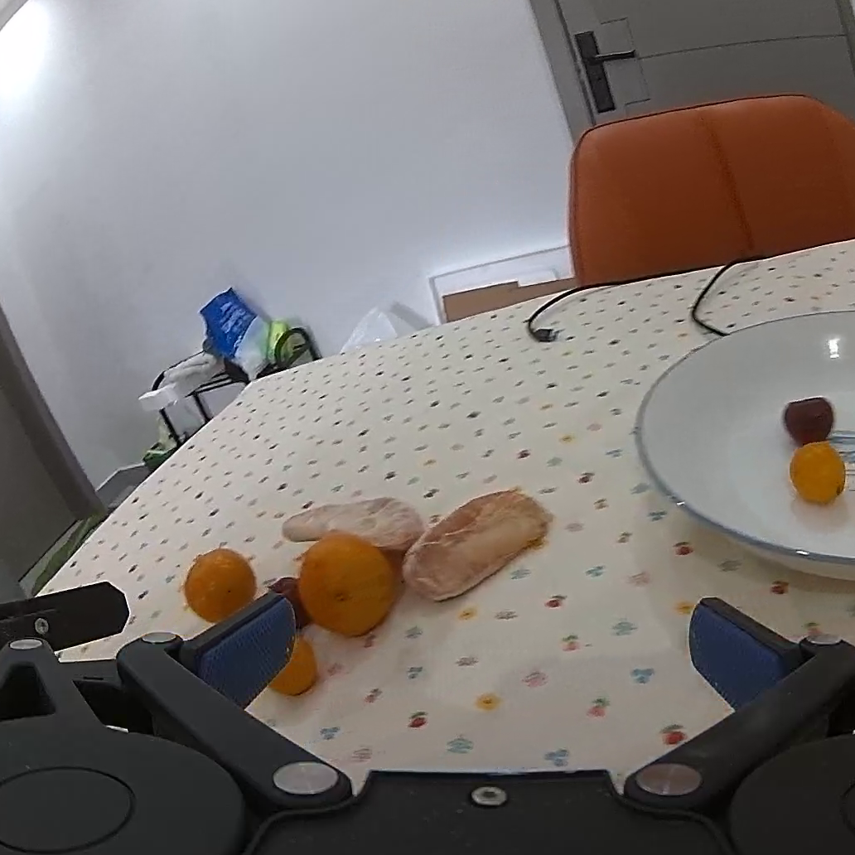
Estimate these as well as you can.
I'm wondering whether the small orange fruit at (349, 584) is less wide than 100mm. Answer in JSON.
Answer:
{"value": true}
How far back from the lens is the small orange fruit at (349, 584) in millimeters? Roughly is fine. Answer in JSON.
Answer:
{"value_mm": 246}
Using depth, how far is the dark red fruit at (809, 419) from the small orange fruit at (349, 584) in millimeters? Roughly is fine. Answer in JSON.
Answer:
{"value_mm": 219}
